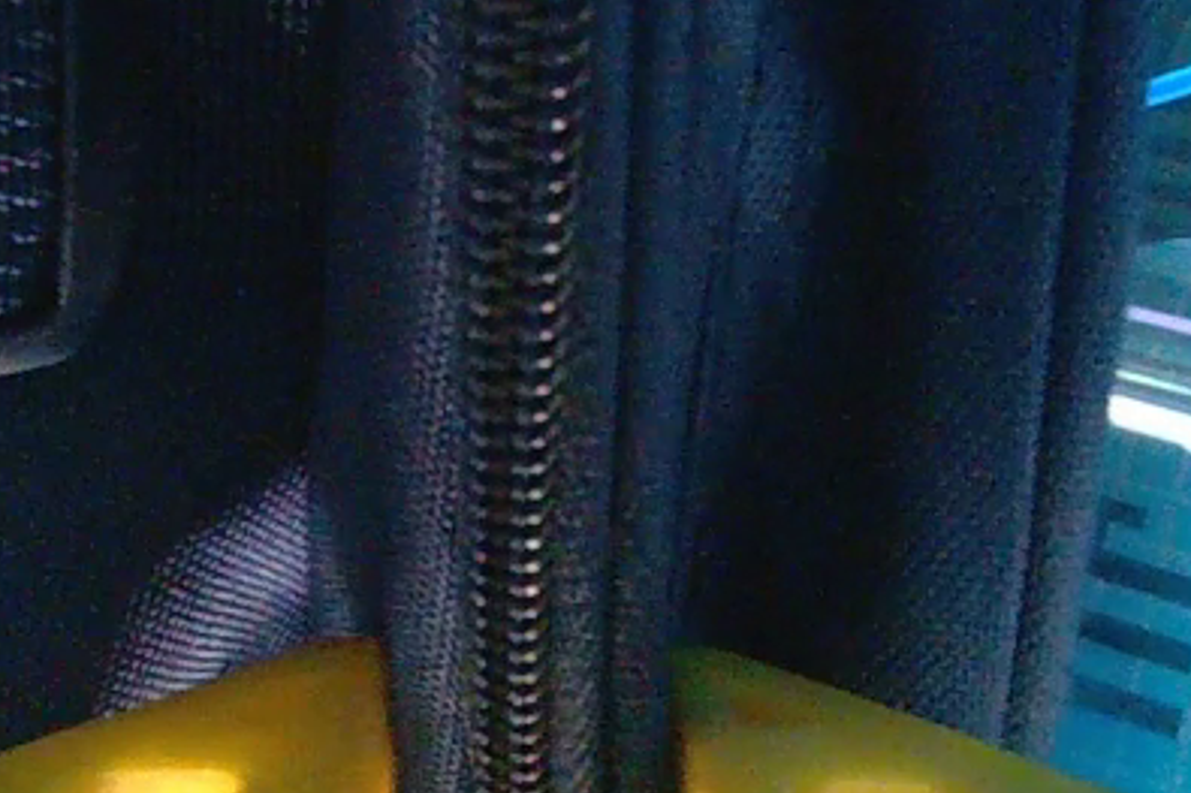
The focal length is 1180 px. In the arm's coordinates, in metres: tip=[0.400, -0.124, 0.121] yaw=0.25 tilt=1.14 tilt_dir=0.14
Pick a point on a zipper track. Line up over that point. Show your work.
Zipper track: at (517, 155)
Spot straight below the gripper: (135, 549)
Error right in the picture ≈ 0.005 m
Error up in the picture ≈ 0.045 m
Picture right, in the arm's axes = (cos(yaw), sin(yaw)) = (cos(0.25), sin(0.25)) = (0.969, 0.247)
Picture up, in the arm's axes = (-sin(yaw), cos(yaw)) = (-0.247, 0.969)
Move = error right * picture right + error up * picture up = 0.005 * (0.969, 0.247) + 0.045 * (-0.247, 0.969) = (-0.006, 0.045) m
Goal = tip + move = (0.400, -0.124) + (-0.006, 0.045) = (0.394, -0.079) m
Length of the move = sqrt((-0.006)^2 + 0.045^2) = 0.045 m
Lined up to begin with (within 0.02 m)? 0.045 >= 0.02, so no
